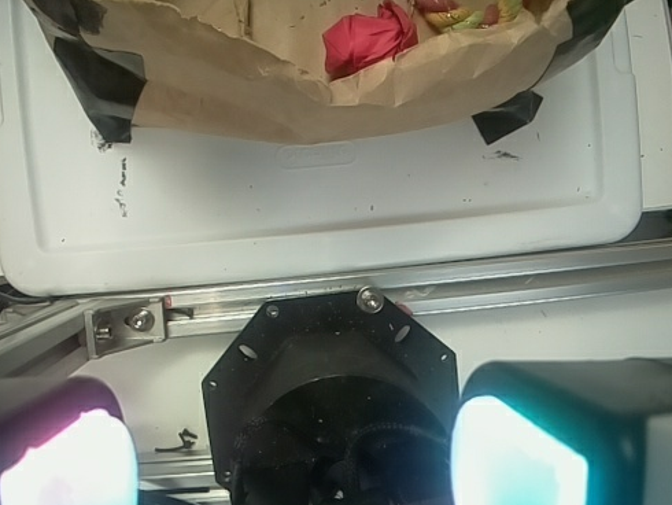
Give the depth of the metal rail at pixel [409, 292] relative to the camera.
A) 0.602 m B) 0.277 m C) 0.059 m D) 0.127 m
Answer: B) 0.277 m
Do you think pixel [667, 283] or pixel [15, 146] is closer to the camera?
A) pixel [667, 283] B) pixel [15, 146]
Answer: B) pixel [15, 146]
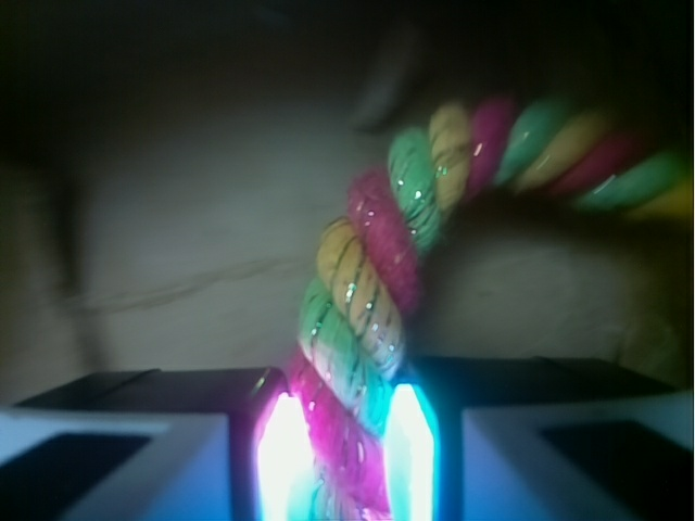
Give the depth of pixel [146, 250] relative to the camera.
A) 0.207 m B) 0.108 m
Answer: B) 0.108 m
